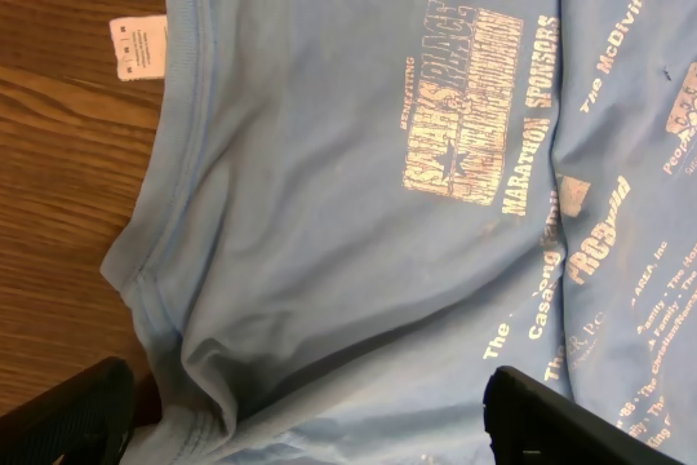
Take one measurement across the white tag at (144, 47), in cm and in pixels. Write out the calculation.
True size ≈ 2.2 cm
Edges: (115, 50), (166, 46)
Size in the image = √((166 - 115)² + (50 - 46)²) = 51 px
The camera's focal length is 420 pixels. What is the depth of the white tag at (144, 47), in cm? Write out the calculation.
Depth = focal length · true size / size in the image = 420 · 2.2 / 51 = 18.1 cm
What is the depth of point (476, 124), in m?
0.209
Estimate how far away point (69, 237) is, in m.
0.194
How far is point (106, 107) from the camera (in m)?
0.188
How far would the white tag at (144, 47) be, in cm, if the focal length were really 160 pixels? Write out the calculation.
Depth = focal length · true size / size in the image = 160 · 2.2 / 51 = 6.9 cm
